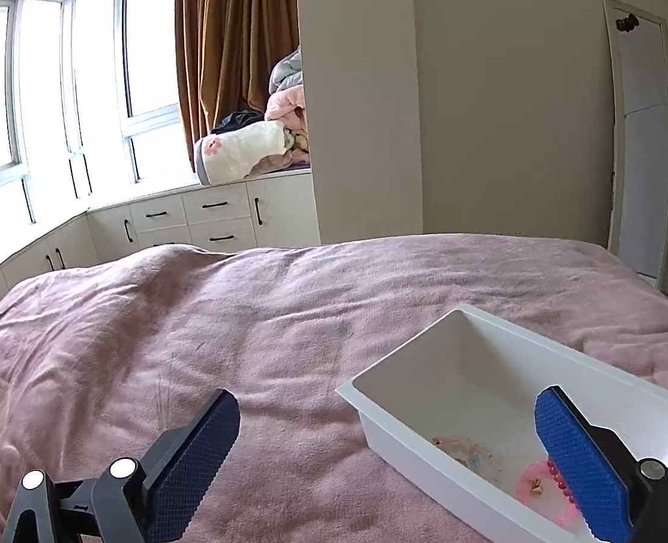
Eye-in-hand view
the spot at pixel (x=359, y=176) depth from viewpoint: 4.0 ft.
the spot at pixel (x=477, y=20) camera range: 3.3 ft.
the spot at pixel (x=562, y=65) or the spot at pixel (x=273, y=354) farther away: The spot at pixel (x=562, y=65).
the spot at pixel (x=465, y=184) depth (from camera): 4.1 ft.
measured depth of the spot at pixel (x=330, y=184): 4.1 ft.
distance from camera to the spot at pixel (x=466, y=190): 4.1 ft.
